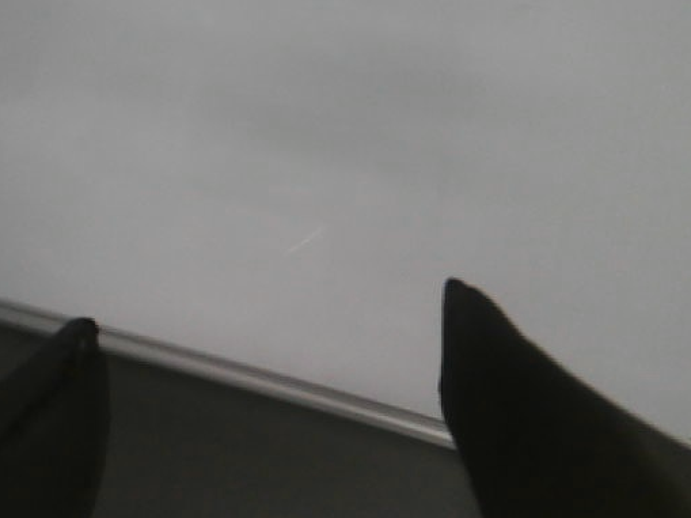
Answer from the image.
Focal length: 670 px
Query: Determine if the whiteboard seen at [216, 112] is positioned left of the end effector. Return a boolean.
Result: true
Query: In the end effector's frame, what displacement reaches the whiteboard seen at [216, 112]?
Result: left 3.2 cm, down 2.6 cm, forward 26.6 cm
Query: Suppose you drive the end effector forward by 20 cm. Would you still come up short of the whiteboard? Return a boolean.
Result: true
